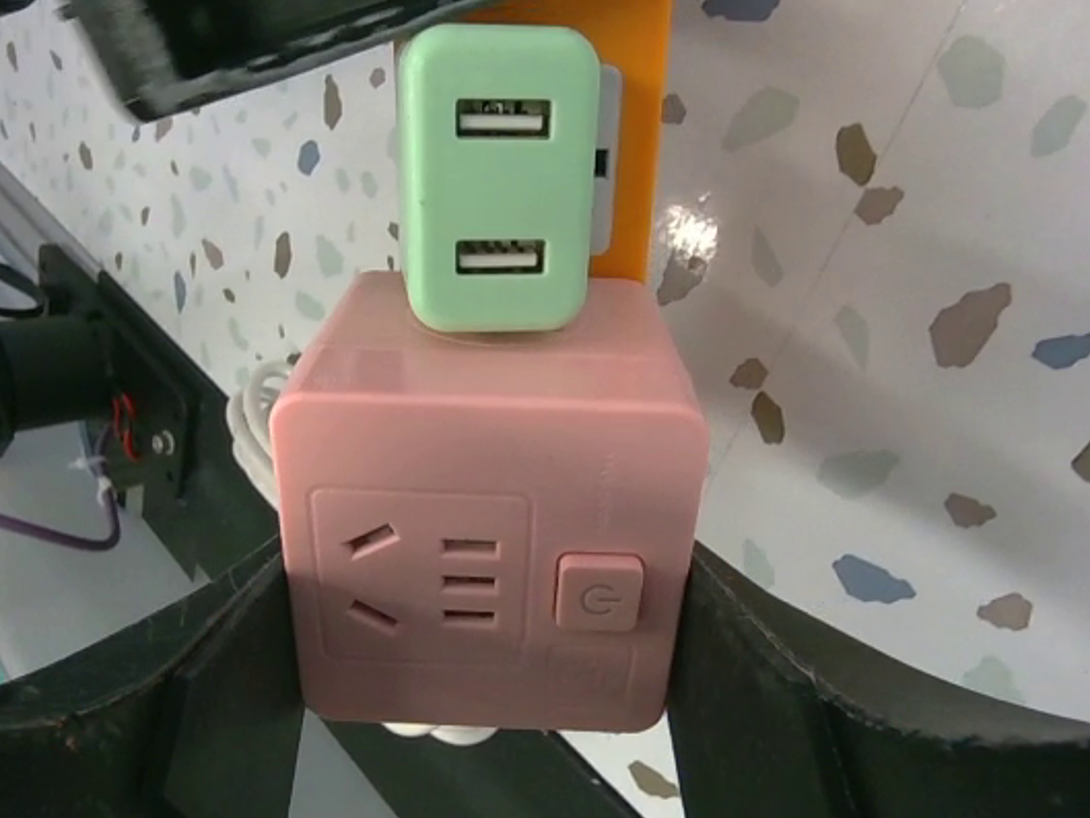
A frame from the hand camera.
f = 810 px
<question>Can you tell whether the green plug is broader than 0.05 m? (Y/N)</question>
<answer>N.</answer>
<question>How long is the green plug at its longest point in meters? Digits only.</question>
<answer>0.038</answer>
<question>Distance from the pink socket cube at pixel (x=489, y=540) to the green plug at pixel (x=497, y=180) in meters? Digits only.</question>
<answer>0.047</answer>
